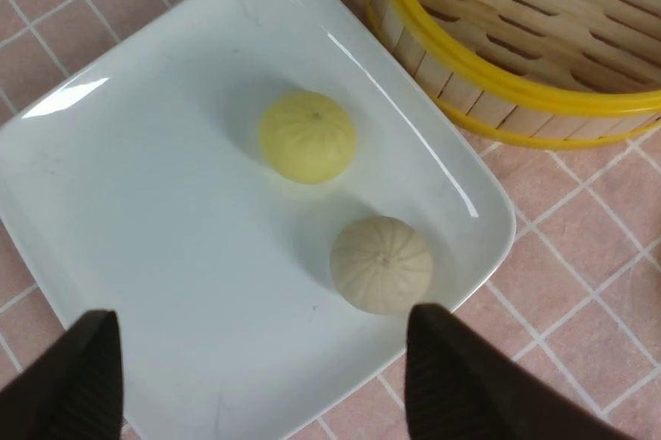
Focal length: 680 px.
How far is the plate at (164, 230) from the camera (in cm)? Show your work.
Real span ≈ 25.1 cm
Edge pixels: (130, 37), (367, 380)
Apparent span = √((367 - 130)² + (380 - 37)²) = 417 px
Depth = focal length × real span / apparent span = 680 × 25.1 / 417 = 40.9 cm
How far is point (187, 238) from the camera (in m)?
0.406
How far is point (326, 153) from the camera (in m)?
0.383
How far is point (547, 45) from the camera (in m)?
0.397
